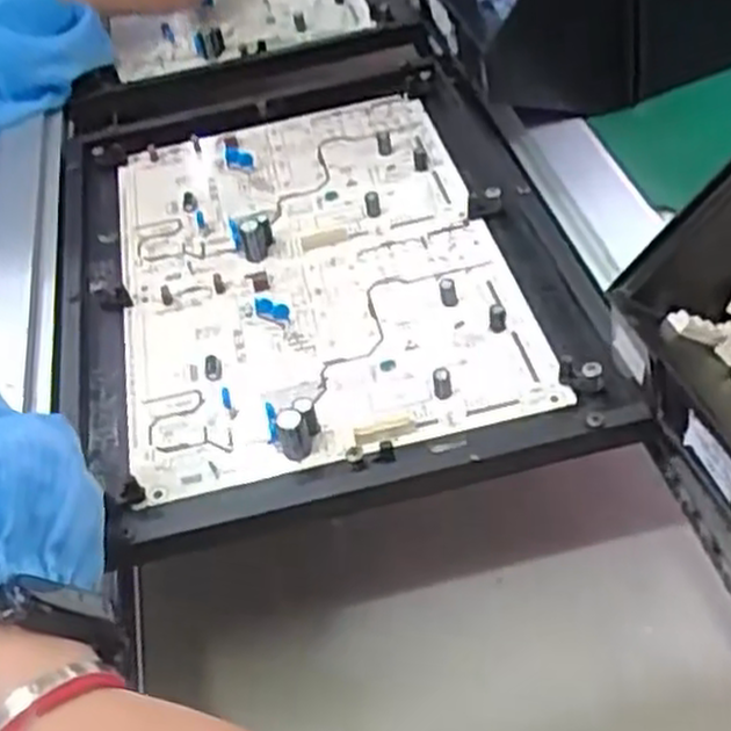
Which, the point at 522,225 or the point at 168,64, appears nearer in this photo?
the point at 522,225

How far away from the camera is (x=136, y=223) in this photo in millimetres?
527

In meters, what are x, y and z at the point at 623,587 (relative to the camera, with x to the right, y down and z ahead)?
(0.125, 0.107, 0.432)

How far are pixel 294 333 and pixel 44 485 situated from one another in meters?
0.164

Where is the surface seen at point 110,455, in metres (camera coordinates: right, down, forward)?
(-0.116, 0.041, 0.404)

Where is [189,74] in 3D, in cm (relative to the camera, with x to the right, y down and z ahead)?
(-12.9, -21.4, 66.2)

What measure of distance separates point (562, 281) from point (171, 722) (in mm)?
284

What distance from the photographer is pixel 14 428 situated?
1.052 feet

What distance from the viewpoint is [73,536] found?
318 millimetres

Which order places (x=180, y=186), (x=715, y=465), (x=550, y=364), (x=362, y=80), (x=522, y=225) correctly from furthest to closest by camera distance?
(x=362, y=80)
(x=180, y=186)
(x=522, y=225)
(x=550, y=364)
(x=715, y=465)

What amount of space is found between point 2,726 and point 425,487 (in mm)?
183

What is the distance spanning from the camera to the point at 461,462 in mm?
372

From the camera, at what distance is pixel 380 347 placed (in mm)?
433

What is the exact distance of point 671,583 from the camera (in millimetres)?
430

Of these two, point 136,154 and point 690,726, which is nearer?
point 690,726

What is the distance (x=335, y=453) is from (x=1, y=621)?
0.520 ft

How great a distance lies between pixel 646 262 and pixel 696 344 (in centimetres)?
4.1

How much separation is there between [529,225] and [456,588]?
193 mm

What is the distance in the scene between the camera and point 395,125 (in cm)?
56.8

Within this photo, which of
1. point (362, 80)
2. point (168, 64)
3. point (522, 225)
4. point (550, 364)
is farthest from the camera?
point (168, 64)

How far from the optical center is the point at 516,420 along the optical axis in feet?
1.286

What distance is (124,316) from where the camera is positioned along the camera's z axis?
0.474m

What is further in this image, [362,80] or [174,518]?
[362,80]
